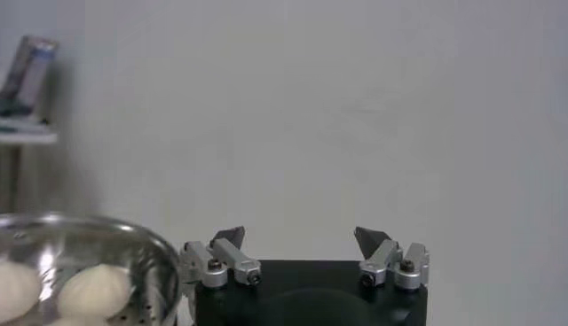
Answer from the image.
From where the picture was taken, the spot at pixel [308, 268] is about 162 mm away.
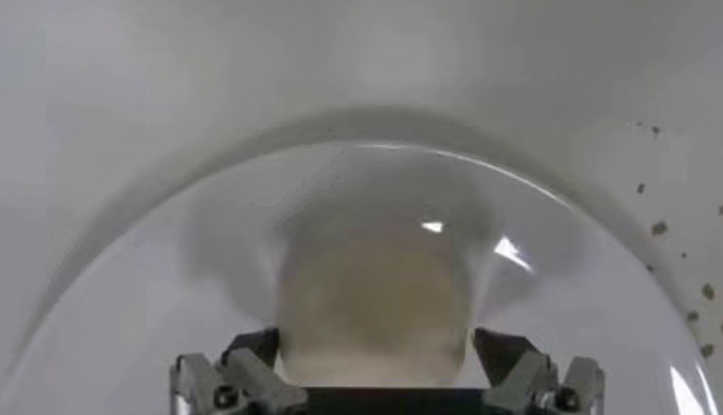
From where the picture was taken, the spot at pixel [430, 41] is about 260 mm away.
